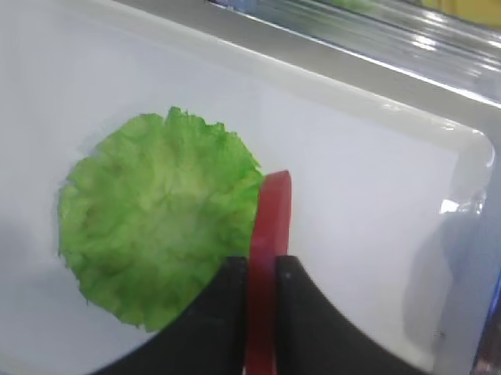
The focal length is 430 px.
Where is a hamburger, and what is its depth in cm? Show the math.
Pixel: (158, 226)
Edge pixels: (77, 282), (241, 140)
Size in the image = √((241 - 77)² + (282 - 140)²) = 217 px
Actual size ≈ 11.5 cm
Depth = focal length × actual size / size in the image = 430 × 11.5 / 217 = 22.8 cm
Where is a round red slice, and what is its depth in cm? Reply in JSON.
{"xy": [271, 214], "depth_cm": 12.5}
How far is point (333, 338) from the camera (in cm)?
7.6
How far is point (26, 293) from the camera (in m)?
0.254
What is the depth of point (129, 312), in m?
0.232
